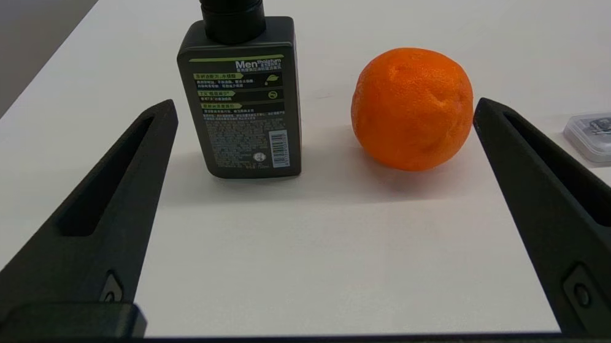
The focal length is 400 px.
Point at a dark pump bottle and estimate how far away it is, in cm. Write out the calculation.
Position in the image: (236, 56)
Endpoints: (178, 68), (296, 61)
Size in the image = sqrt((296 - 178)^2 + (68 - 61)^2) = 118 px
Real size ≈ 6.4 cm
Distance = focal length * real size / size in the image = 400 * 6.4 / 118 = 21.7 cm
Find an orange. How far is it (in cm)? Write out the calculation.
Position in the image: (413, 89)
Endpoints: (412, 48), (412, 170)
Size in the image = 170 - 48 = 122 px
Real size ≈ 7.6 cm
Distance = focal length * real size / size in the image = 400 * 7.6 / 122 = 24.9 cm
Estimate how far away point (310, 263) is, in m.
0.22
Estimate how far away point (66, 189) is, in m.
0.27
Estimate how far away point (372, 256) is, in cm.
22.4
